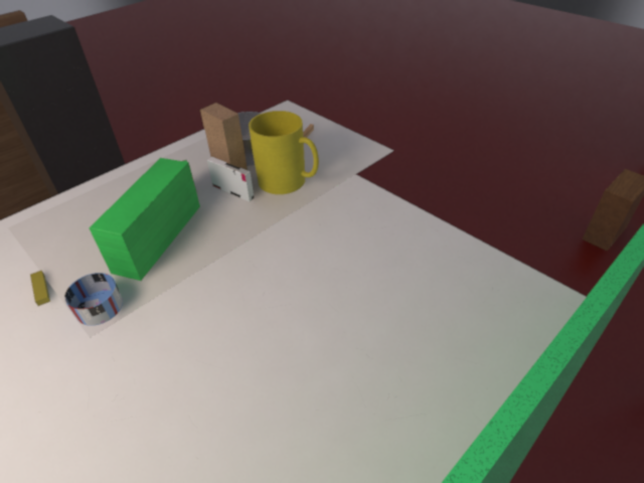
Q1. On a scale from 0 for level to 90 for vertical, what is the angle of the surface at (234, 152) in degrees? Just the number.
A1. 90

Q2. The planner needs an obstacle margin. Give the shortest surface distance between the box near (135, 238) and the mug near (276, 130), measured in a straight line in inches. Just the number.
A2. 4.5

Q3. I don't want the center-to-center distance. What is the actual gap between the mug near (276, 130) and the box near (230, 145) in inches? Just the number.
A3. 0.6

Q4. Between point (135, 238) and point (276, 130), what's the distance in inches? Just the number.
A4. 13.3

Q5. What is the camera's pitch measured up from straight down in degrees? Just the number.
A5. 47

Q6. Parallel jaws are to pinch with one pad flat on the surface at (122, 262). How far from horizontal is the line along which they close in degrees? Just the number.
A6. 0

